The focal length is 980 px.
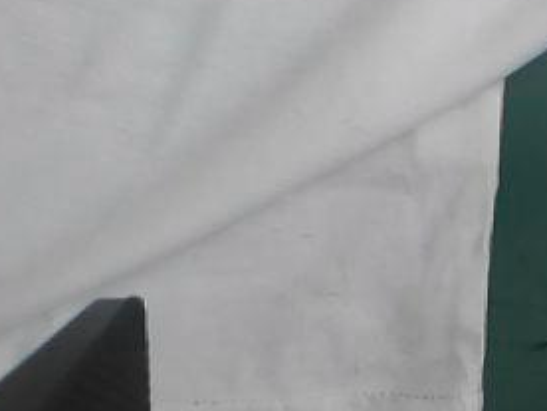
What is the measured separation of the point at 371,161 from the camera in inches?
9.94

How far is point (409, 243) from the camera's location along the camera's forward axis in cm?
25.3

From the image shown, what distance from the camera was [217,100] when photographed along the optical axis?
0.258 m

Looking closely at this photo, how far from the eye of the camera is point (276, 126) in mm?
256

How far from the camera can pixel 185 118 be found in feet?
0.851

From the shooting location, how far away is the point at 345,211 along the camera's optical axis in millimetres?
256

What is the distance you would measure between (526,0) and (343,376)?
0.361 ft

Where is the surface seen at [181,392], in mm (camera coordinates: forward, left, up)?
(277, 25, -50)

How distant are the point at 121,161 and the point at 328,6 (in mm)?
69

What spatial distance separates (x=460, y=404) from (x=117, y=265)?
3.88 inches

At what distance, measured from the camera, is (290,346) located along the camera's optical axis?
0.269 meters

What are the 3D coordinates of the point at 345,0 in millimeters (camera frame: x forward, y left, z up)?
(252, -19, 53)

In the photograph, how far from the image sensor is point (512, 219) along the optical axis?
0.256 metres

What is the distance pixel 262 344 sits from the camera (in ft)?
0.887

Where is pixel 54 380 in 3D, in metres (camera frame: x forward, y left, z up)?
(0.100, 0.021, -0.017)

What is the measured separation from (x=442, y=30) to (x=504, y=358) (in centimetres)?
8.9

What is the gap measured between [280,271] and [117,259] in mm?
43
